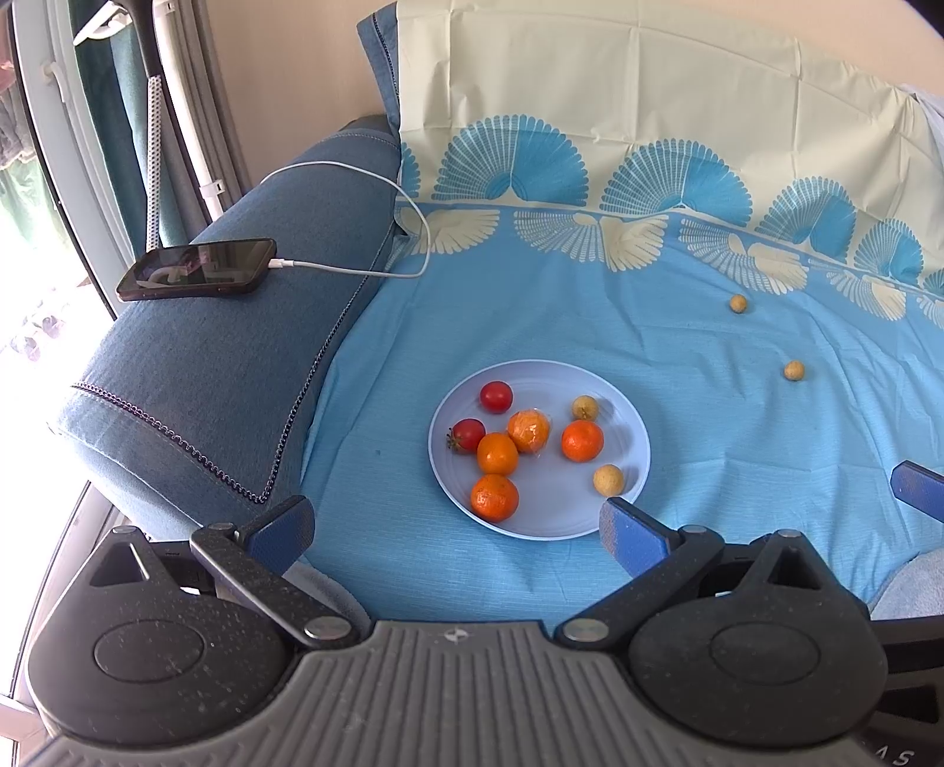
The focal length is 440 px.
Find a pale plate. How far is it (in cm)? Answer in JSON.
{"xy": [559, 504], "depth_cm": 35.5}
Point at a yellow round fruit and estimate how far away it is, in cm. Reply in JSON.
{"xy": [607, 478], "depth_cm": 34.8}
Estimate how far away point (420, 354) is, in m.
0.491
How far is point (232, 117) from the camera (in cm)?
80.4
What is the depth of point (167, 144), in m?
0.609
